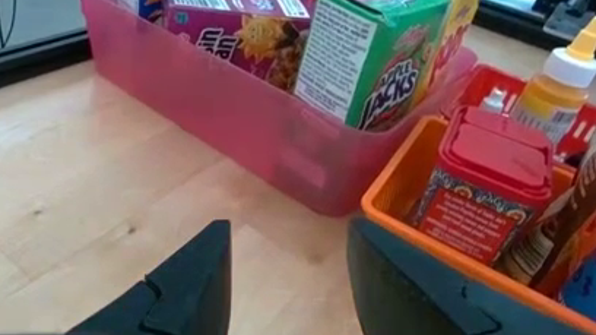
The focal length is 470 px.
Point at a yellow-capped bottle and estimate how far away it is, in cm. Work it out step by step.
Pixel: (555, 91)
Edge pixels: (547, 60), (587, 86)
Apparent size = sqrt((587 - 547)^2 + (86 - 60)^2) = 48 px
Physical size: about 2.9 cm
Distance from the camera = focal length * physical size / apparent size = 470 * 2.9 / 48 = 28.4 cm
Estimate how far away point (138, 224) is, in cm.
25.3
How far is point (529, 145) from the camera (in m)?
0.216
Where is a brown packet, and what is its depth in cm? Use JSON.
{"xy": [536, 250], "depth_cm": 20.4}
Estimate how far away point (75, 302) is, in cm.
20.8
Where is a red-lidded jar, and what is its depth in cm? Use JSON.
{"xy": [488, 192], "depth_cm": 19.4}
